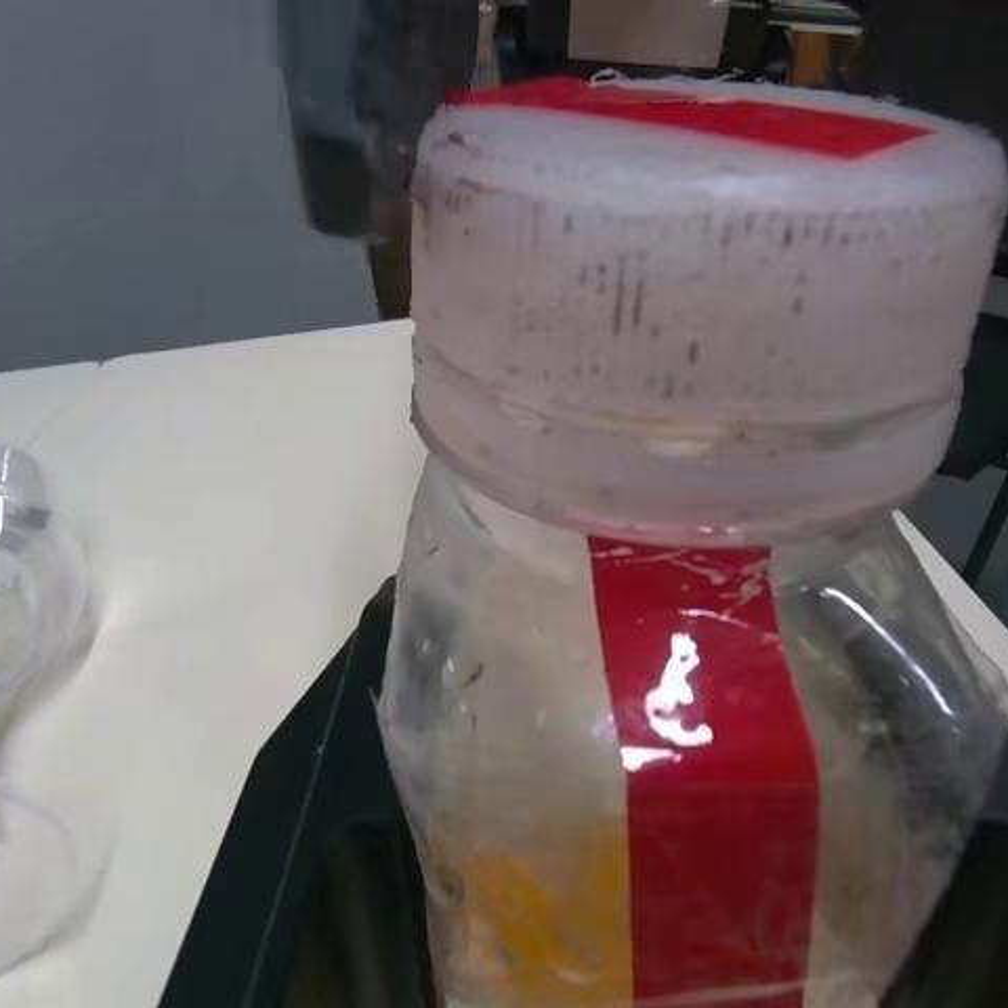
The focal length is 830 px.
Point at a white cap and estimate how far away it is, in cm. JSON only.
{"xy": [790, 347], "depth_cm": 5.1}
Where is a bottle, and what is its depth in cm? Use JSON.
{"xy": [729, 362], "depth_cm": 5.0}
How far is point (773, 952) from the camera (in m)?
0.057
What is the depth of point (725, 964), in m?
0.057
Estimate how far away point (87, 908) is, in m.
0.202
